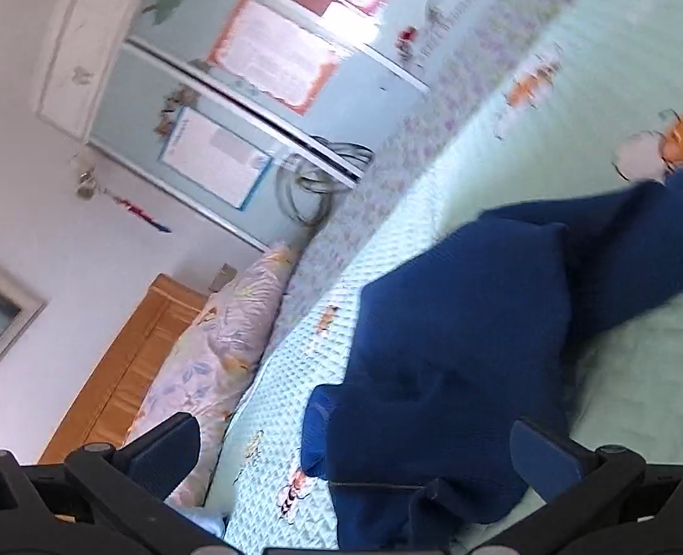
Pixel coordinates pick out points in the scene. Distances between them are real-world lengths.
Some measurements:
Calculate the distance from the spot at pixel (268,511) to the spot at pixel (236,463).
~36.3 cm
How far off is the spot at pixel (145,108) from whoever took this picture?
~251.5 cm
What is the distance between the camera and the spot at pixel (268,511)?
~63.5 cm
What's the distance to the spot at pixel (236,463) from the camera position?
~97.1 cm
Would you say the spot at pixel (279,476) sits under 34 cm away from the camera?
No
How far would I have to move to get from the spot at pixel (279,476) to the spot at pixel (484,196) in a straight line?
~50.3 cm
